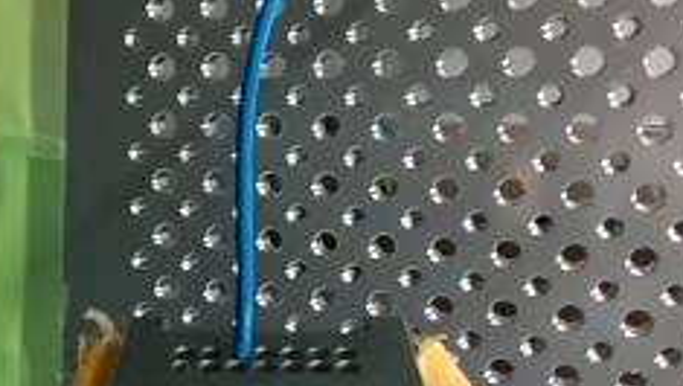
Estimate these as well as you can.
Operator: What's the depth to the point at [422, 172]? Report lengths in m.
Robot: 0.293 m.
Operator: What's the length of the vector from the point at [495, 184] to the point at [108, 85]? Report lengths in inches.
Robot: I get 5.5 in.
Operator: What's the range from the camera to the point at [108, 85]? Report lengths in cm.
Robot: The point at [108, 85] sits about 31.2 cm away.
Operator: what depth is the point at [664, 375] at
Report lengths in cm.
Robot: 28.6 cm, roughly.
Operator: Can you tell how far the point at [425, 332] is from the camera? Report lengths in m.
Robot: Approximately 0.299 m.
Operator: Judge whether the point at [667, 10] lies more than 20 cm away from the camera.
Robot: yep
